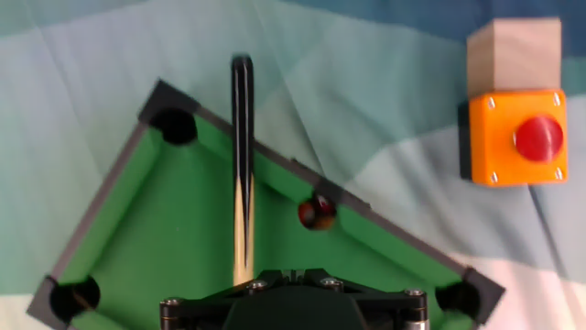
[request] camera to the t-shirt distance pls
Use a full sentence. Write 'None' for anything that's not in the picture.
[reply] None
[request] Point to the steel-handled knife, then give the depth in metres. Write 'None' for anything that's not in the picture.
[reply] None
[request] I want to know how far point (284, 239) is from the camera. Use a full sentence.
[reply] Looking through the camera, point (284, 239) is about 0.383 m away.
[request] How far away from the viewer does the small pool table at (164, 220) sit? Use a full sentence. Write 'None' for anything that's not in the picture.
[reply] The scene depth at the small pool table at (164, 220) is 0.377 m.
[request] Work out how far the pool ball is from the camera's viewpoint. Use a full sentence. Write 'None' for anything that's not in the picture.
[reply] The depth of the pool ball is 0.405 m.
